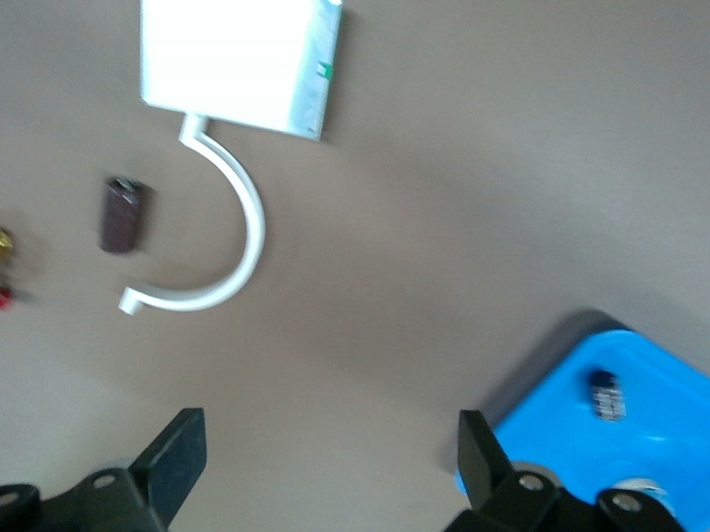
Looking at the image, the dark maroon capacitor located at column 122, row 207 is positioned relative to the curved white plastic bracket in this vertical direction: up.
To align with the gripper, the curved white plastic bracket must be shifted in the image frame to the right.
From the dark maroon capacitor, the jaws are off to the right as seen in the photo.
